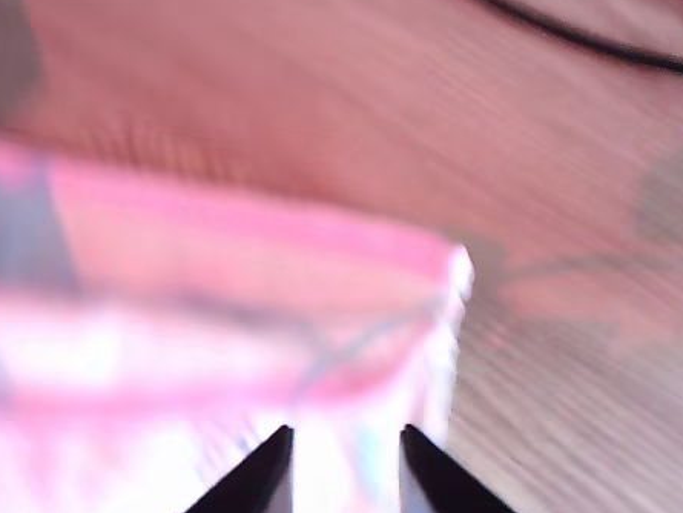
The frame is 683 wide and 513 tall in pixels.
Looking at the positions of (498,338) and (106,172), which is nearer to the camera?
(498,338)

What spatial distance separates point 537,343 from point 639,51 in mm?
92

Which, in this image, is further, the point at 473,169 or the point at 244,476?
the point at 473,169

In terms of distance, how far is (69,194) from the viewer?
24.3 centimetres

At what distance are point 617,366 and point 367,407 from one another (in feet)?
0.242

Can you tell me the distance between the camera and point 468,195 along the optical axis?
0.216m

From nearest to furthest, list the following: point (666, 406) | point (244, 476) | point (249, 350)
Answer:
point (244, 476), point (666, 406), point (249, 350)

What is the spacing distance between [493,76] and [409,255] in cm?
6.1

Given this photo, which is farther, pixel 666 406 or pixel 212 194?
pixel 212 194

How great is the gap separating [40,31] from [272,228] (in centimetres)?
11.5

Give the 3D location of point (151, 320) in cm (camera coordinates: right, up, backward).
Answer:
(-6.3, -2.1, -23.0)

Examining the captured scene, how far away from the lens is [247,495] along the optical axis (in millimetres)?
98

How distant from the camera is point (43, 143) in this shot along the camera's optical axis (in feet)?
0.814

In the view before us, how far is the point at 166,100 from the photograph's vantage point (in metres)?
0.241

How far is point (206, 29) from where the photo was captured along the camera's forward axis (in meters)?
0.242

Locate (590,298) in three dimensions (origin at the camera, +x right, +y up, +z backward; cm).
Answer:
(7.3, -1.2, -20.4)

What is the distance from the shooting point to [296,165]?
228mm

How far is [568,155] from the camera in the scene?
0.212 metres

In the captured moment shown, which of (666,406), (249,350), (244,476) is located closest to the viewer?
(244,476)

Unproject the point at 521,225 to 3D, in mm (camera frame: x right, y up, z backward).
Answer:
(54, 9, -211)

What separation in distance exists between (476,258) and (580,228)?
0.103ft

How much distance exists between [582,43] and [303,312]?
0.118 m

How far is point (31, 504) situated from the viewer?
228 mm
